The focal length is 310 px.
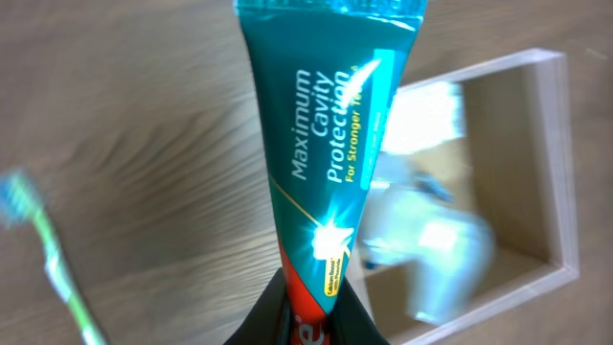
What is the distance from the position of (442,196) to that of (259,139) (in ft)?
0.678

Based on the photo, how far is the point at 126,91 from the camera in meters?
0.254

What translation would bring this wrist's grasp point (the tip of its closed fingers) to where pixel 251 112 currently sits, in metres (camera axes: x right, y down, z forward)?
(-0.049, -0.088, 0.184)

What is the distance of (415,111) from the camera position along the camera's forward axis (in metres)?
0.307

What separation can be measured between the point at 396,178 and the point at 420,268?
0.109 meters

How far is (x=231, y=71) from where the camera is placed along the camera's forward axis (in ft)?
0.885

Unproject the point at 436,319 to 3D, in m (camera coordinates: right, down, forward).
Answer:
(0.105, 0.118, 0.249)

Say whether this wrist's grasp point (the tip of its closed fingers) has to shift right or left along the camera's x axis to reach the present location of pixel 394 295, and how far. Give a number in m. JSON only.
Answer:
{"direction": "right", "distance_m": 0.085}

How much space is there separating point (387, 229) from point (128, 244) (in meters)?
0.248

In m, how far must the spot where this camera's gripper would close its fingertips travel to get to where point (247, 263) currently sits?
0.218

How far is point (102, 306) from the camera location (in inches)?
10.79

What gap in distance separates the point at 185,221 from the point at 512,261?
0.309 m

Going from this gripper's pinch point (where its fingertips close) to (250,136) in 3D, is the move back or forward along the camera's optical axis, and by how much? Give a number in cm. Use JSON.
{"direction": "forward", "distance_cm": 18.7}

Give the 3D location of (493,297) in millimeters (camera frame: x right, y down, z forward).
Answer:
(155, 103, 255)

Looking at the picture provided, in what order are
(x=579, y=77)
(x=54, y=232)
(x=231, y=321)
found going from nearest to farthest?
(x=54, y=232)
(x=231, y=321)
(x=579, y=77)

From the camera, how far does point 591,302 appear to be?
16.51 inches

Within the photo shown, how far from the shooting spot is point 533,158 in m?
0.259

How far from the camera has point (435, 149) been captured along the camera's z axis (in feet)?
1.071

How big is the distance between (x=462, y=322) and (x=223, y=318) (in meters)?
0.213

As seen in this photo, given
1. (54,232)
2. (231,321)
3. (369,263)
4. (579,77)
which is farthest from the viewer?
(579,77)

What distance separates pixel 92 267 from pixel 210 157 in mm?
139

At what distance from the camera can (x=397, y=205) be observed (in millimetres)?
326

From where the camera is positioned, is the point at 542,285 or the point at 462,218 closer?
the point at 542,285

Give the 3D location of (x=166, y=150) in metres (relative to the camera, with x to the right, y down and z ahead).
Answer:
(-0.121, -0.020, 0.267)

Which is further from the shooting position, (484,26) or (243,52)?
(484,26)

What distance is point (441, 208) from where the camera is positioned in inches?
13.36

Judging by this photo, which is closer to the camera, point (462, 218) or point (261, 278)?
point (261, 278)
